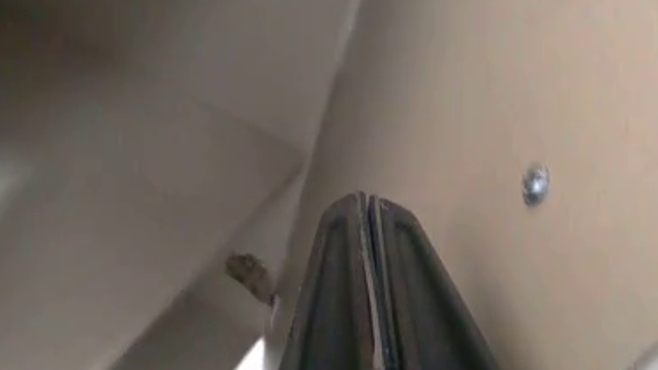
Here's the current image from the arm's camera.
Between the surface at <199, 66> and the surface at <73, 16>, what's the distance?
13.1 cm
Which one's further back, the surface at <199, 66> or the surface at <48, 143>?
The surface at <199, 66>
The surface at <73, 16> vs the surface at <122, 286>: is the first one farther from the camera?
Yes
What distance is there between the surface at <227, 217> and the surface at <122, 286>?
9.7 cm
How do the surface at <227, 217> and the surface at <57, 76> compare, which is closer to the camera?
The surface at <227, 217>
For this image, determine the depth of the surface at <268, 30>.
46.0 cm
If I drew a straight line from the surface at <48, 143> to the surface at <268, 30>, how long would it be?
18.8 cm
